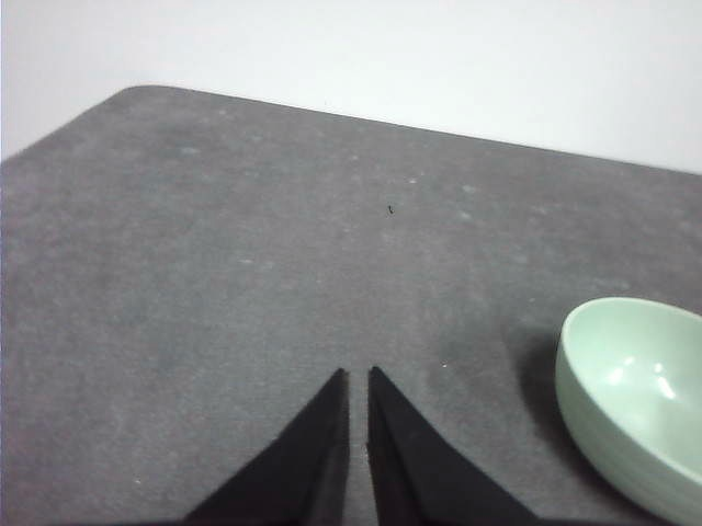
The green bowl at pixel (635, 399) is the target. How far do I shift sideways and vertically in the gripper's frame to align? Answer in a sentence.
It's 0.163 m right and 0.109 m down in the gripper's frame.
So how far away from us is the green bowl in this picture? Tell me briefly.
0.298 m from the camera.
